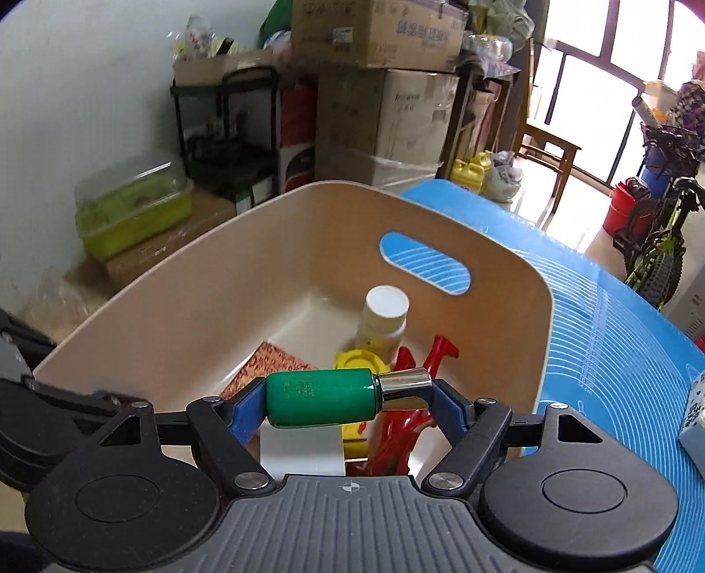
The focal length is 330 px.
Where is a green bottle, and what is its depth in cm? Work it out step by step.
Position in the image: (304, 399)
Opposite edges: (266, 401), (417, 392)
Span in pixels = √((417 - 266)² + (401 - 392)²) = 151 px
Physical span ≈ 5.8 cm
Distance = focal length · physical span / span in pixels = 330 · 5.8 / 151 = 12.7 cm
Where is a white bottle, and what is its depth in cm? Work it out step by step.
Position in the image: (383, 319)
Opposite edges: (373, 352), (393, 286)
Span in pixels = √((393 - 373)² + (352 - 286)²) = 69 px
Physical span ≈ 5.2 cm
Distance = focal length · physical span / span in pixels = 330 · 5.2 / 69 = 24.9 cm
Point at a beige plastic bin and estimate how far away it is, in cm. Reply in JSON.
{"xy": [287, 273], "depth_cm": 26.8}
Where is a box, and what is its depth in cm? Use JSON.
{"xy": [211, 210], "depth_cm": 81.2}
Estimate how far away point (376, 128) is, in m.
0.750
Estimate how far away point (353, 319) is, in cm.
30.0
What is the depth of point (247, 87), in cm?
67.1
